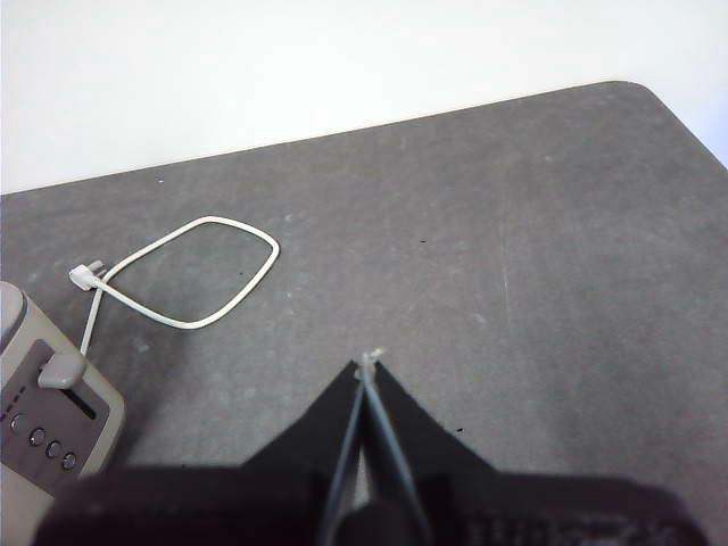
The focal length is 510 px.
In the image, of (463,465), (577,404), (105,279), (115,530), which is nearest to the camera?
(115,530)

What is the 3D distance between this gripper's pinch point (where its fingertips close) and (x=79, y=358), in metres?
0.340

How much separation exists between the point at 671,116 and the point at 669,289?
32.0 centimetres

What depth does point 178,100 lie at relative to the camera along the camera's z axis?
0.750 metres

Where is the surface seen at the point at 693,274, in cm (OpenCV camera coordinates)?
(31.7, 0.3, 51.1)

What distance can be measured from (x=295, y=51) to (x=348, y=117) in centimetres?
12.5

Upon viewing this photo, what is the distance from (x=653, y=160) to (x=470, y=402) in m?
0.408

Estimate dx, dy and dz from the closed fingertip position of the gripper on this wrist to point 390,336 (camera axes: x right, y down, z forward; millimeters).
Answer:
(18, 40, 385)

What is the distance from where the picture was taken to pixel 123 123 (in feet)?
2.518

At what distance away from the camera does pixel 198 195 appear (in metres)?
0.744

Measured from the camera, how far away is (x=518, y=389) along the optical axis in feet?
1.498

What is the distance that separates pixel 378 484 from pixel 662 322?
1.497ft

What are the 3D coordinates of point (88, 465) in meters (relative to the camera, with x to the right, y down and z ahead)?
(-0.235, 0.161, 0.425)

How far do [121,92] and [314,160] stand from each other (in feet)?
0.943

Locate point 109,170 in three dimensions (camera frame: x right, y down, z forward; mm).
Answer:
(-420, -162, 822)

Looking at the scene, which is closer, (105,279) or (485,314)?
(485,314)

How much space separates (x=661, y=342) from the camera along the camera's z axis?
1.526 feet

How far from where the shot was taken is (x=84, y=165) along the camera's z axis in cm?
81.3

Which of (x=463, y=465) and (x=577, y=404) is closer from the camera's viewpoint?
(x=463, y=465)

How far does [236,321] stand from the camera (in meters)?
0.565

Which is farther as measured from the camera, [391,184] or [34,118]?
[34,118]

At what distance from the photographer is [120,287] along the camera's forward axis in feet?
2.074

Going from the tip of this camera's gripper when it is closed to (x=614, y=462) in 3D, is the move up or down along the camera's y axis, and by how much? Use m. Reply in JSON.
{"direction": "down", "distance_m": 0.123}

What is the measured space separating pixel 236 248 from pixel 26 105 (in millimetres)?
393

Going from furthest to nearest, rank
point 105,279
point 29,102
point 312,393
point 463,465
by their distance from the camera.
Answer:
point 29,102, point 105,279, point 312,393, point 463,465

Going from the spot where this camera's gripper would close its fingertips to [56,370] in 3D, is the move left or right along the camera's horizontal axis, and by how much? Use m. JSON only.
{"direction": "left", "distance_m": 0.231}

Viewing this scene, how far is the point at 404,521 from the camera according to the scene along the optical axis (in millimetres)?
80
